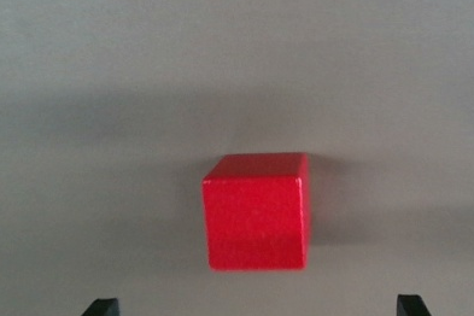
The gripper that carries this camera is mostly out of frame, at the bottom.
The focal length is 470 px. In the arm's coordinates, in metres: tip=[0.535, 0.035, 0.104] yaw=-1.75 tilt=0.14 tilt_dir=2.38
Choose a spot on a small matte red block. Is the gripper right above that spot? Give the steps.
Small matte red block: pixel (256, 193)
Where the gripper would land: (280, 226)
Gap right in the image ≈ -0.012 m
Gap up in the image ≈ 0.017 m
Image right, in the arm's axes = (cos(yaw), sin(yaw)) = (cos(-1.75), sin(-1.75)) = (-0.178, -0.984)
Image up, in the arm's axes = (-sin(yaw), cos(yaw)) = (0.984, -0.178)
Move = gap right × image right + gap up × image up = -0.012 × (-0.178, -0.984) + 0.017 × (0.984, -0.178) = (0.019, 0.009) m
Target = tip + move = (0.535, 0.035) + (0.019, 0.009) = (0.554, 0.044) m
Length of the move = √(0.019² + 0.009²) = 0.021 m
Lined up (within 0.02 m)? 0.021 ≥ 0.02, so no
